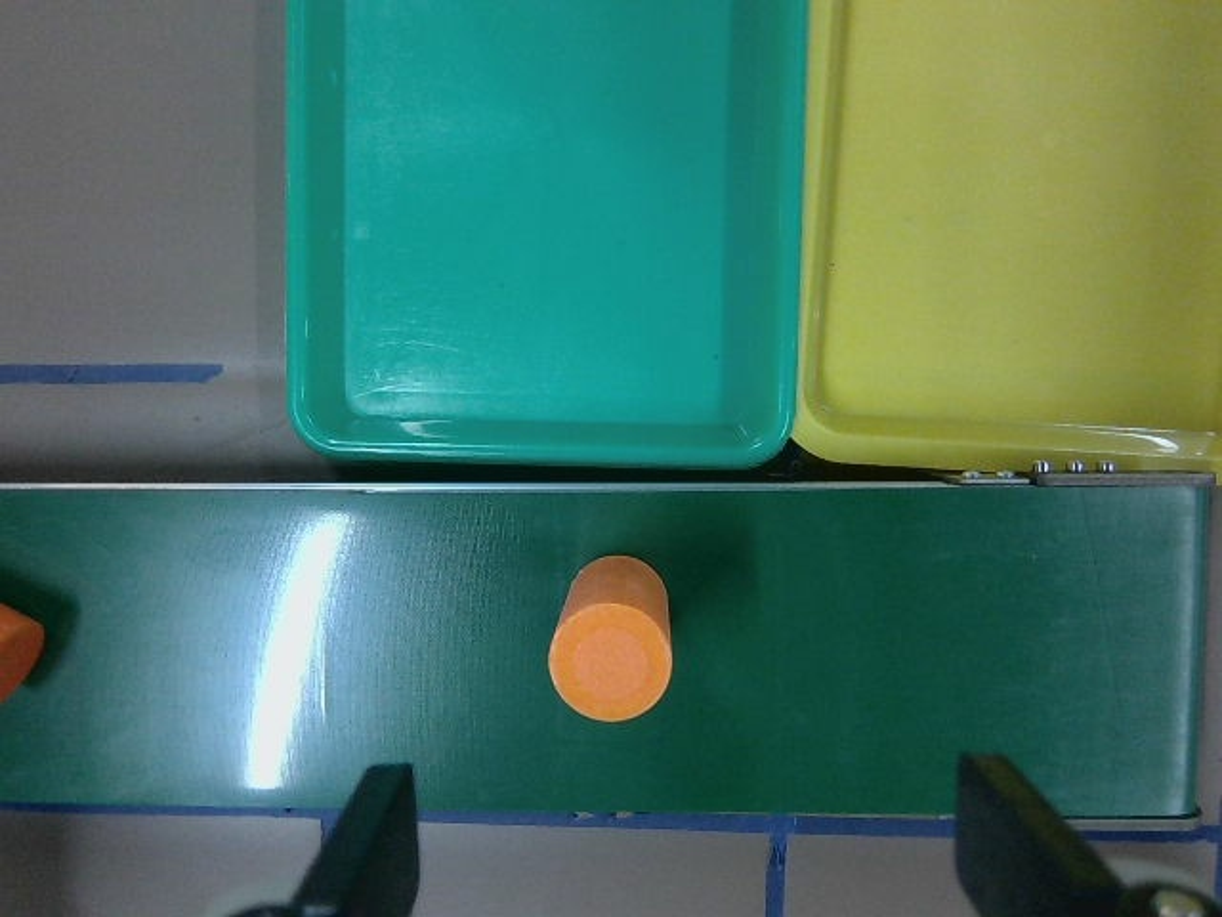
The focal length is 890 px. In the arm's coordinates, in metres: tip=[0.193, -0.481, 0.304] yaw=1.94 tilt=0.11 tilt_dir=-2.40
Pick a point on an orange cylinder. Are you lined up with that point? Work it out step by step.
Orange cylinder: at (608, 660)
Spot straight below the gripper: (667, 605)
Error right in the picture ~ -0.021 m
Error up in the picture ~ -0.012 m
Picture right, in the arm's axes = (cos(yaw), sin(yaw)) = (cos(1.94), sin(1.94)) = (-0.361, 0.933)
Picture up, in the arm's axes = (-sin(yaw), cos(yaw)) = (-0.933, -0.361)
Move = error right * picture right + error up * picture up = -0.021 * (-0.361, 0.933) + (-0.012) * (-0.933, -0.361) = (0.019, -0.015) m
Goal = tip + move = (0.193, -0.481) + (0.019, -0.015) = (0.212, -0.496) m
Length of the move = sqrt(0.019**2 + (-0.015)**2) = 0.024 m
Lined up (within 0.02 m)? 0.024 >= 0.02, so no
